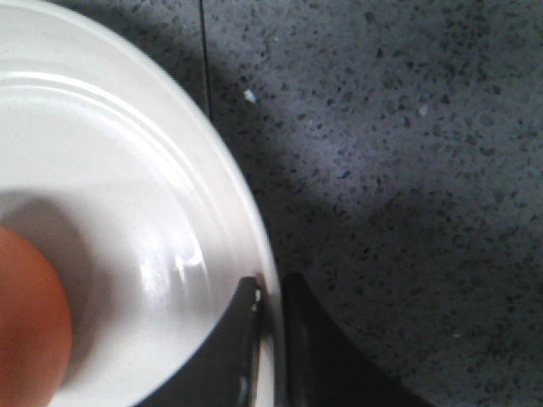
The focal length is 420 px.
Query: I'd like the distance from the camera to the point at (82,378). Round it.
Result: 14 cm
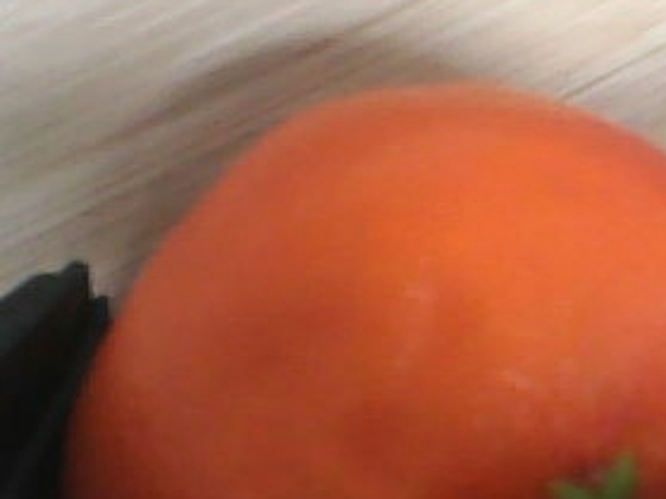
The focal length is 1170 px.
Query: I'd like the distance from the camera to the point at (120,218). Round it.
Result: 14 cm
